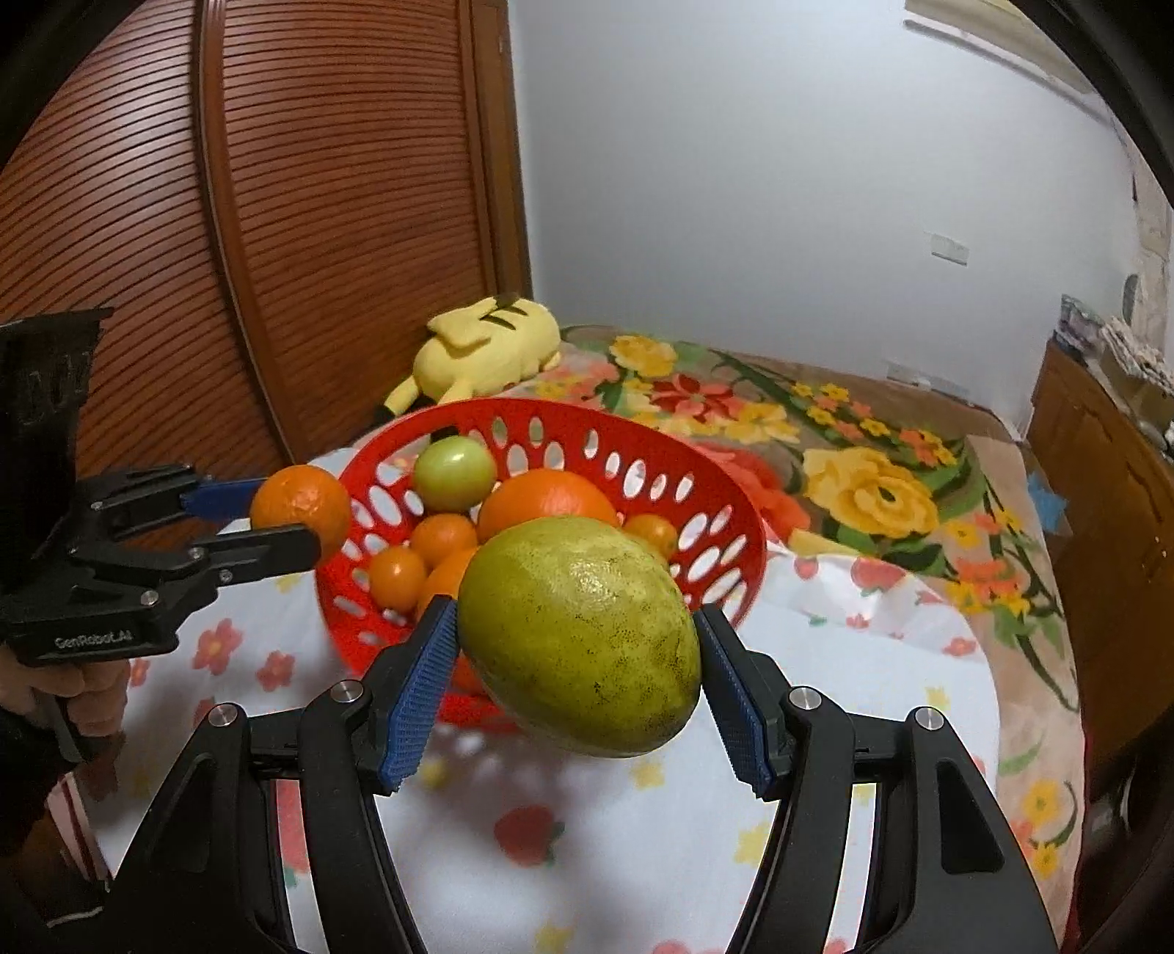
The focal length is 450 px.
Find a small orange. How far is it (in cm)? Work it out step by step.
Position in the image: (544, 492)
Endpoints: (480, 509), (603, 494)
Apparent span = √((603 − 480)² + (509 − 494)²) = 124 px
Physical span ≈ 7.7 cm
Distance = focal length × physical span / apparent span = 450 × 7.7 / 124 = 27.9 cm
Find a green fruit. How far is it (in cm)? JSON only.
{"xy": [577, 627], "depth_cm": 9.3}
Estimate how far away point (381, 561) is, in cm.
23.6
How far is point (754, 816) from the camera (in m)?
0.175
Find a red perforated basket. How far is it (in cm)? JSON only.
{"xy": [646, 472], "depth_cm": 30.3}
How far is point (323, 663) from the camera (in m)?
0.258
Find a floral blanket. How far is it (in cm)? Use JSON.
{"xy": [915, 478], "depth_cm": 76.8}
